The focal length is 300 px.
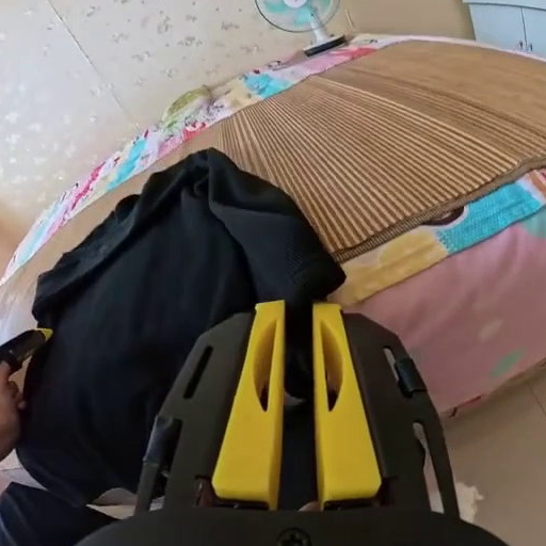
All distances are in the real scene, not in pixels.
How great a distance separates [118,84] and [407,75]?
1.509 m

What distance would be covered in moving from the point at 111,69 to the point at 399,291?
1.835 meters

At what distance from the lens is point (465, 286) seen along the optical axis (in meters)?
0.216

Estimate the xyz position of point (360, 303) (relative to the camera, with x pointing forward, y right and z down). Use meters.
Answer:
(0.235, 0.072, 0.024)

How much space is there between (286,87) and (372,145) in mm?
632

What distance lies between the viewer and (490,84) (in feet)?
1.300

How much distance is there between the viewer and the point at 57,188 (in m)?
1.605

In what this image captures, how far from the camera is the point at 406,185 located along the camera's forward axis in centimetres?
29.7

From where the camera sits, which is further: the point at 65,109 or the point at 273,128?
the point at 65,109

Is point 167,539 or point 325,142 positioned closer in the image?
point 167,539

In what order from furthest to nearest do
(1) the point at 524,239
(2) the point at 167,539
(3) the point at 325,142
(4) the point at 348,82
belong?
(4) the point at 348,82 → (3) the point at 325,142 → (1) the point at 524,239 → (2) the point at 167,539

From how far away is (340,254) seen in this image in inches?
10.72

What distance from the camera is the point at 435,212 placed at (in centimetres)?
25.5

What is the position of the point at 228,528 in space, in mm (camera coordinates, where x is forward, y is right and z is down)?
(41, -9, 46)

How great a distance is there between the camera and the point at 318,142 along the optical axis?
461 mm

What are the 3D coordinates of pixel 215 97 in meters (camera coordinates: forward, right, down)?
(1.310, -0.280, -0.846)

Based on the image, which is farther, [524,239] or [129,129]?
[129,129]

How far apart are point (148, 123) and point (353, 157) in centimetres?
156.9

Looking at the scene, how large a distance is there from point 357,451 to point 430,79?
2.244ft

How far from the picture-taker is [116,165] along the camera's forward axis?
1269 millimetres

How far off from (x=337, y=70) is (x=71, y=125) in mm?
1499

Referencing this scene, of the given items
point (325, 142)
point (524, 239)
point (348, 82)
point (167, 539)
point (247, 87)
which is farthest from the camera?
point (247, 87)

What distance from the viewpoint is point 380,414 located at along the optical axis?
2.70 inches
